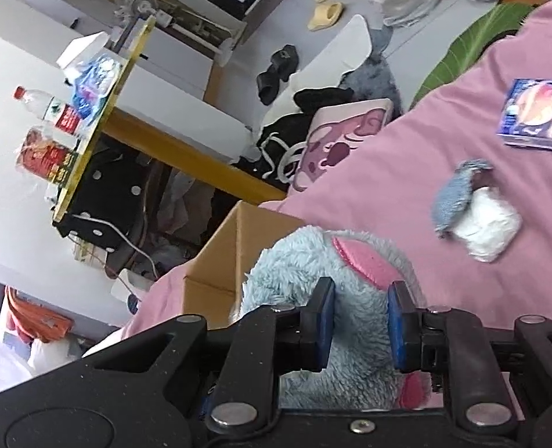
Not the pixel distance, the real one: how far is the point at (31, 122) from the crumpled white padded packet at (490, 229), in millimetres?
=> approximately 1677 mm
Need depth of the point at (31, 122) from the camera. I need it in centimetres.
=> approximately 145.9 cm
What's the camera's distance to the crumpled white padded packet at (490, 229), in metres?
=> approximately 0.246 m
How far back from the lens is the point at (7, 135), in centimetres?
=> approximately 142.9 cm
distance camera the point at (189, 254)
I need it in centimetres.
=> approximately 145.3 cm
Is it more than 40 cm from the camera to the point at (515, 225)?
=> no
